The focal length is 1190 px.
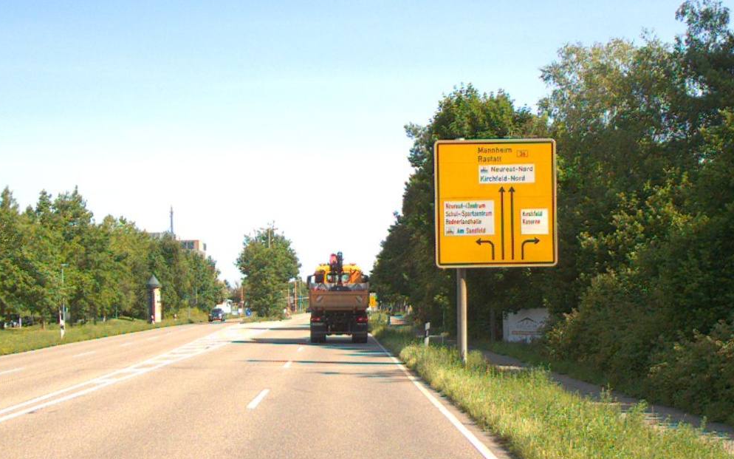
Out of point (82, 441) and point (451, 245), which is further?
point (451, 245)

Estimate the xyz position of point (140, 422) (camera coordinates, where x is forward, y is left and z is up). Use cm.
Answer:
(1532, 293, -238)

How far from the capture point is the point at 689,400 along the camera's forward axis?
19.0 m

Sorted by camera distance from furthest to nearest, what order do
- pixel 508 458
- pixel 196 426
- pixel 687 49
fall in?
pixel 687 49 → pixel 196 426 → pixel 508 458

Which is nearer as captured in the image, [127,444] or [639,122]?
[127,444]

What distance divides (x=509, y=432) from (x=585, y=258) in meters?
21.5

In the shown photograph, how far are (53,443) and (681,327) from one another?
1216 cm

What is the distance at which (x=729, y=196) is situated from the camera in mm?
22878

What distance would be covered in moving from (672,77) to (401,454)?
32.0 metres

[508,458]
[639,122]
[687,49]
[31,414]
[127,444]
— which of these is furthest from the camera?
[639,122]

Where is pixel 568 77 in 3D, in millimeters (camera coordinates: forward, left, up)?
(48359, -8112, 5773)

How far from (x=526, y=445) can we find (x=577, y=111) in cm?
3337

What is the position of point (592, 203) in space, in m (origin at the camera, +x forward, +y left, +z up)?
(43.37, -8.17, 0.87)

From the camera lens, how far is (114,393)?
20.8 m

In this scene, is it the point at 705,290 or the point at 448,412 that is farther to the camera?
the point at 705,290

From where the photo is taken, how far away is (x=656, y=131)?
44.8 meters

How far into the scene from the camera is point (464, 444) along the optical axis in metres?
13.0

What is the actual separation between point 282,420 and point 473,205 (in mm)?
16942

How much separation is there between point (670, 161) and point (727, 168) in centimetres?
1918

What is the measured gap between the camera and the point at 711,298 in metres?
22.2

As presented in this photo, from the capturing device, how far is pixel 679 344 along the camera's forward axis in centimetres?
2039

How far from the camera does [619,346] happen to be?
1045 inches

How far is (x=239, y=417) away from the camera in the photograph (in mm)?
16157
